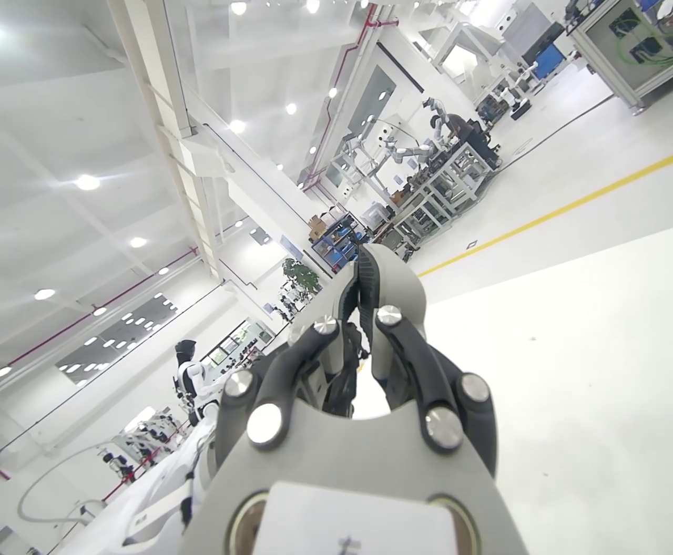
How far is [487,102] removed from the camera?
560.9cm

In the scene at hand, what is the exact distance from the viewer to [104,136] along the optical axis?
393.6 cm

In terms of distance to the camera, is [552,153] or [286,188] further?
[286,188]

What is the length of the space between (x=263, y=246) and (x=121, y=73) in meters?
4.512

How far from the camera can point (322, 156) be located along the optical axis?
7230mm

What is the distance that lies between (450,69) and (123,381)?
10881mm

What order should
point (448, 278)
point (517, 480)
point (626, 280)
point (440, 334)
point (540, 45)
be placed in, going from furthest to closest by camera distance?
point (540, 45) > point (448, 278) > point (440, 334) > point (626, 280) > point (517, 480)

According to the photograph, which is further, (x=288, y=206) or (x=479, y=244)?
(x=288, y=206)

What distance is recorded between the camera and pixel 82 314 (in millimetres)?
5513

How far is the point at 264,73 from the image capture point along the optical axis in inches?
184.88

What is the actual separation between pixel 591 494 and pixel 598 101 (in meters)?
4.384

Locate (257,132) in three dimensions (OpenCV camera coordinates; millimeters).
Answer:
(-2325, -2991, 5496)

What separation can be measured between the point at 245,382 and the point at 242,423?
1.1 cm

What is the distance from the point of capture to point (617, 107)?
237.7 cm

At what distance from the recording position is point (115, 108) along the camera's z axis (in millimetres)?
3753

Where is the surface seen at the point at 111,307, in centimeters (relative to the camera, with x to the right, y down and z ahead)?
(-618.8, 120.6, 591.8)

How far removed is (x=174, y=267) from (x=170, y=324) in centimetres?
166.6

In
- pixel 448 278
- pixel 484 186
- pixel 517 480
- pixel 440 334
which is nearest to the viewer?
pixel 517 480

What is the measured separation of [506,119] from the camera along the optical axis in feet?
18.604

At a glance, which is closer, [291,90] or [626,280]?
[626,280]

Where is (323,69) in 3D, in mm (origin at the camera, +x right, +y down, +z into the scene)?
(-796, -4572, 5628)

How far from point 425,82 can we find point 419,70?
32.4 cm

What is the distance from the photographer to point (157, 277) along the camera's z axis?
21.730 ft
